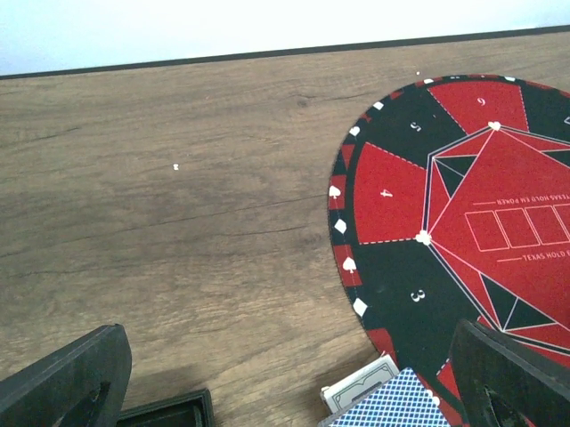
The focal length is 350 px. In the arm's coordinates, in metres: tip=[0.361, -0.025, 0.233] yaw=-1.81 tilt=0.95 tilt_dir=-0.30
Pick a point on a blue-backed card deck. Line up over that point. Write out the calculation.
Blue-backed card deck: pixel (403, 404)
Going straight down, the gripper lands at: (268, 390)
Error right in the picture ≈ 0.099 m
Error up in the picture ≈ -0.012 m
Picture right, in the arm's axes = (cos(yaw), sin(yaw)) = (cos(-1.81), sin(-1.81)) = (-0.237, -0.972)
Picture up, in the arm's axes = (-sin(yaw), cos(yaw)) = (0.972, -0.237)
Move = error right × picture right + error up × picture up = 0.099 × (-0.237, -0.972) + (-0.012) × (0.972, -0.237) = (-0.035, -0.093) m
Target = tip + move = (0.361, -0.025) + (-0.035, -0.093) = (0.326, -0.118) m
Length of the move = √((-0.035)² + (-0.093)²) = 0.099 m
Lined up before the move (within 0.02 m)? 0.099 ≥ 0.02, so no
